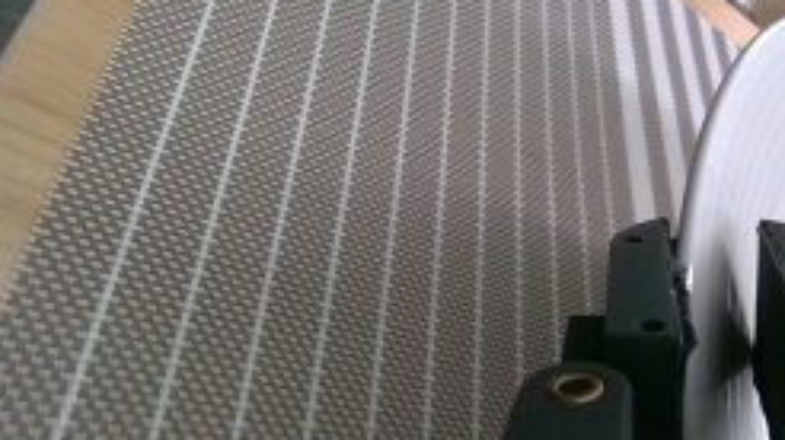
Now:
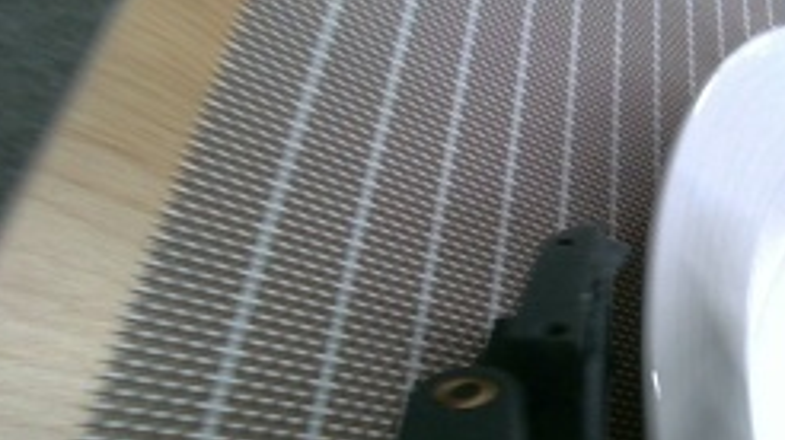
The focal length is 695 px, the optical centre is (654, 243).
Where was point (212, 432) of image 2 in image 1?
[112, 297]
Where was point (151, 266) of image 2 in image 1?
[64, 184]
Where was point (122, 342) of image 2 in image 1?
[43, 233]
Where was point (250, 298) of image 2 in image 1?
[141, 211]
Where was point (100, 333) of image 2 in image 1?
[26, 225]
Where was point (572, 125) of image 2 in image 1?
[408, 112]
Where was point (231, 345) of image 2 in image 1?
[126, 242]
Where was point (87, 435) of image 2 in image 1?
[17, 290]
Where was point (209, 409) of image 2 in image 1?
[109, 282]
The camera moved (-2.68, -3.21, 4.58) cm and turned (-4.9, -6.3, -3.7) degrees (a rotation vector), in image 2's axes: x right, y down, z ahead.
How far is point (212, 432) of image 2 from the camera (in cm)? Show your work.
Same point in image 1: (112, 297)
Lens distortion: small
Without the rotation = (112, 297) rotated by (4.9, 6.3, 3.7) degrees = (226, 206)
Shift in y = 206 − 432 = -226 px
Pixels from centre = 206 − 243 = -37 px
Depth = (focal length × move down − pixels from centre × move ahead) ÷ shift = (695 × (-3.21) − (-37) × 4.58) ÷ (-226) = (-2230.95 − (-169.46)) ÷ (-226) = -2061.49 ÷ (-226) = 9.1 cm
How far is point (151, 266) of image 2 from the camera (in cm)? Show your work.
Same point in image 1: (64, 184)
Lens distortion: small
Without the rotation = (64, 184) rotated by (4.9, 6.3, 3.7) degrees = (185, 98)
Shift in y = 98 − 266 = -168 px
Pixels from centre = 98 − 243 = -145 px
Depth = (focal length × move down − pixels from centre × move ahead) ÷ shift = (695 × (-3.21) − (-145) × 4.58) ÷ (-168) = (-2230.95 − (-664.1)) ÷ (-168) = -1566.85 ÷ (-168) = 9.3 cm
